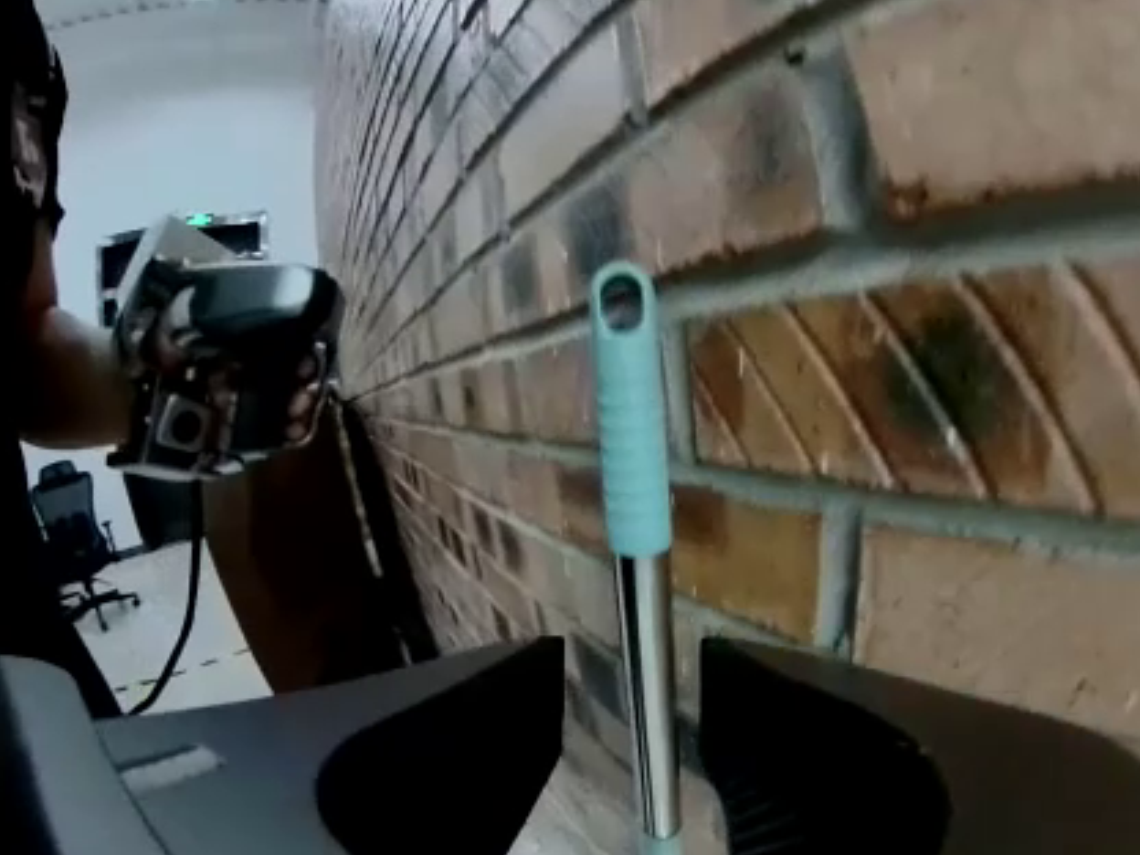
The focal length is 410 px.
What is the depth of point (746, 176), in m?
0.105
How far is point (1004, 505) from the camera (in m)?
0.074
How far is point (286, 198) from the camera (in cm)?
320.1
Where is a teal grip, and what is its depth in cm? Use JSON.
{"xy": [634, 461], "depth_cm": 9.4}
